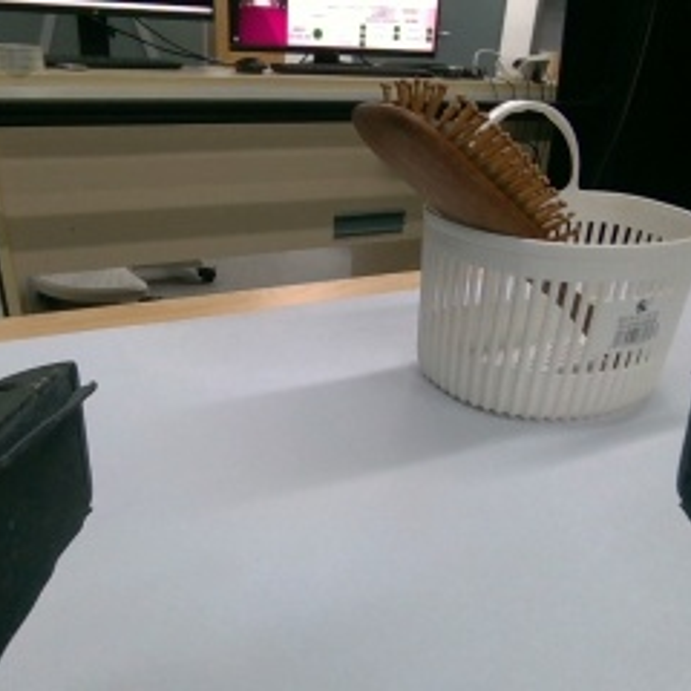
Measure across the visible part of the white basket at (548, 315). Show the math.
Real size ~ 14.1 cm
Edges: (425, 225), (677, 315)
Apparent size = sqrt((677 - 425)**2 + (315 - 225)**2) = 268 px
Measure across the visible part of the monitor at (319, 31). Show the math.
Real size ~ 61.4 cm
Edges: (228, 31), (439, 31)
Apparent size = 439 - 228 = 211 px
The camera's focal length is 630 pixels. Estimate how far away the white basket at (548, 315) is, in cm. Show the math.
Depth = focal length * real size / apparent size = 630 * 14.1 / 268 = 33.1 cm
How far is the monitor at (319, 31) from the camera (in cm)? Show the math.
Depth = focal length * real size / apparent size = 630 * 61.4 / 211 = 183.3 cm
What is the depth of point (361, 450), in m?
0.312
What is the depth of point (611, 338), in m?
0.318
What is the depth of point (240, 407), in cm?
34.4
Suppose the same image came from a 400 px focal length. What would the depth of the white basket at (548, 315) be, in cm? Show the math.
Depth = focal length * real size / apparent size = 400 * 14.1 / 268 = 21.0 cm
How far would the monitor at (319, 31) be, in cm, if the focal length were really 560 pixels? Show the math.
Depth = focal length * real size / apparent size = 560 * 61.4 / 211 = 163.0 cm
